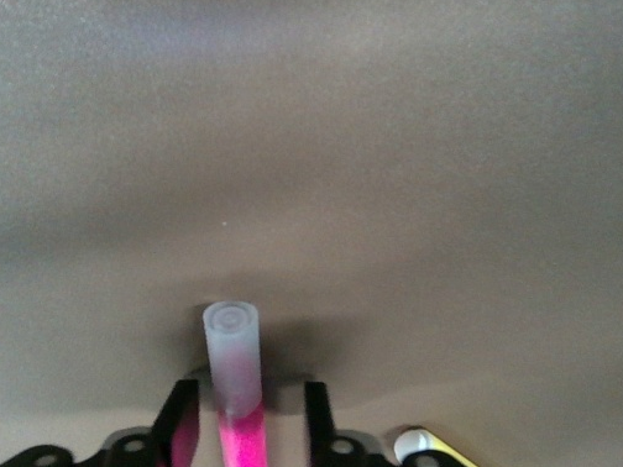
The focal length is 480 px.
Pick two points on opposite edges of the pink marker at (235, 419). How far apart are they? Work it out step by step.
Real size ≈ 1.4 cm
Edge pixels: (219, 421), (264, 418)
Size in the image = √((264 − 219)² + (421 − 418)²) = 45 px
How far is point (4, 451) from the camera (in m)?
0.180
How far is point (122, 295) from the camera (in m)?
0.138
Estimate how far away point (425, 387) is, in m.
0.162
